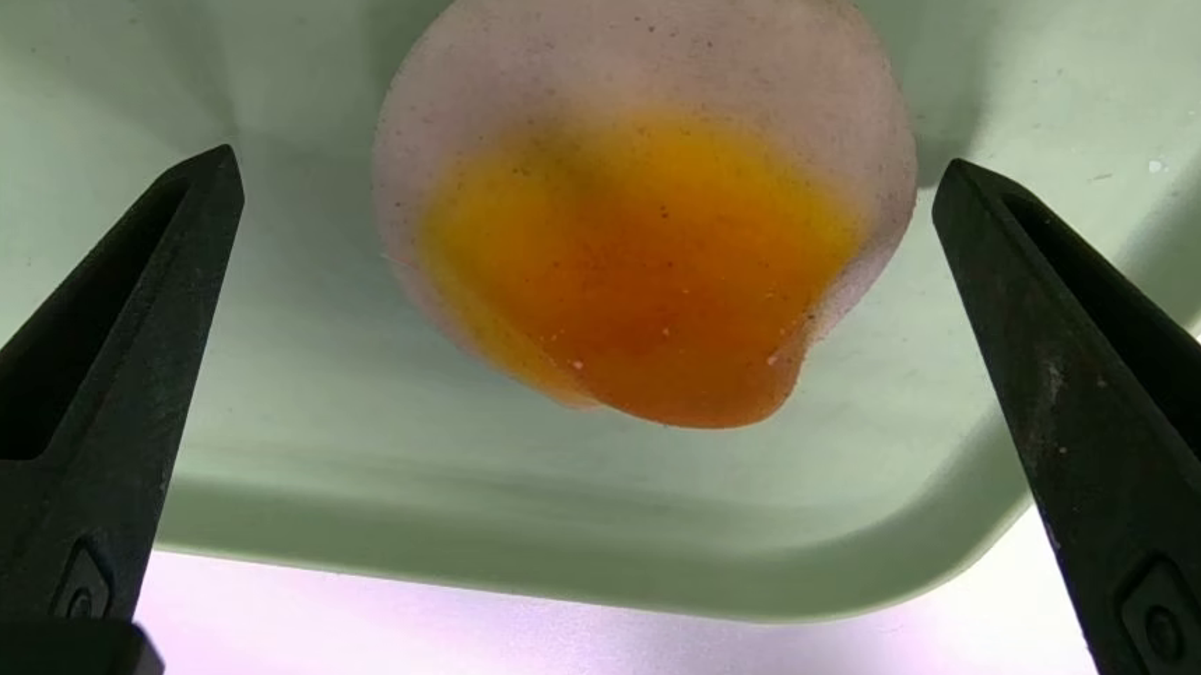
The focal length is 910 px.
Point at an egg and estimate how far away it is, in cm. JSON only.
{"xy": [646, 162], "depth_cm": 9.2}
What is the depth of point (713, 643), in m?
0.21
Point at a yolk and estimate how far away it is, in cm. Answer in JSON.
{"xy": [641, 246], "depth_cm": 9.4}
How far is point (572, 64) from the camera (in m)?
0.09
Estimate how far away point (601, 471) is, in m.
0.17
